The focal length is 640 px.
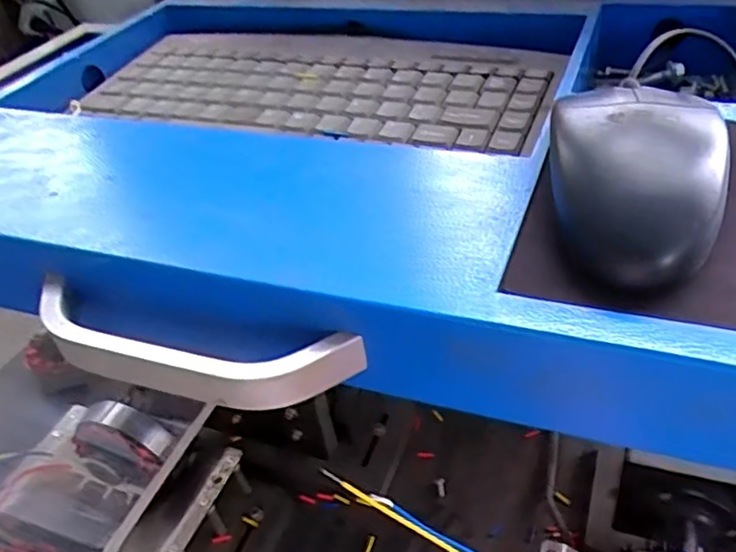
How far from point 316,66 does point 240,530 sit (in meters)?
0.38

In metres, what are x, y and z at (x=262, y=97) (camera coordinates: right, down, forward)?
(-0.062, -0.105, 0.380)

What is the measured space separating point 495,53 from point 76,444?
0.45 meters

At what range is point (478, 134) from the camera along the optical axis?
31.9 centimetres

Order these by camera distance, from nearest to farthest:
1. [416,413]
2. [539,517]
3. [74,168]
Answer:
[74,168] < [539,517] < [416,413]

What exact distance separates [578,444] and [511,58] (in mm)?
353

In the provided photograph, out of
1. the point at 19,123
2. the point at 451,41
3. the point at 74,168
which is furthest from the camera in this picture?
the point at 451,41

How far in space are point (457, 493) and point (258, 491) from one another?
0.17 meters

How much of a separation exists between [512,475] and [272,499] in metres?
0.21

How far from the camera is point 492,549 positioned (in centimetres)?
51.1

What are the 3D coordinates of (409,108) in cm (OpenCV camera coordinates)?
(2.3, -9.1, 34.6)

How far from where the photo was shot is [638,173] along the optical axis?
0.657 feet

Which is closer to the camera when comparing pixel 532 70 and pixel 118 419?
pixel 532 70

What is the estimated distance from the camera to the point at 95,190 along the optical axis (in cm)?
28.6

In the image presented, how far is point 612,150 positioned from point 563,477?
41.4cm

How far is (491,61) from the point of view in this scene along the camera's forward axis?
0.37m

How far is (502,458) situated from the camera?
560mm

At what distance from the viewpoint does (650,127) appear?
0.20 metres

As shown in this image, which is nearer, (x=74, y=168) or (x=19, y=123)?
(x=74, y=168)

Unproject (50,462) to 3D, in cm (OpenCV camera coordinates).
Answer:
(-26.2, 15.5, 55.0)

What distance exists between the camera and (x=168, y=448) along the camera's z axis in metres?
0.56

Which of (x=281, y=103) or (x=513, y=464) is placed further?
(x=513, y=464)

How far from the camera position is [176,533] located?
1.617 feet
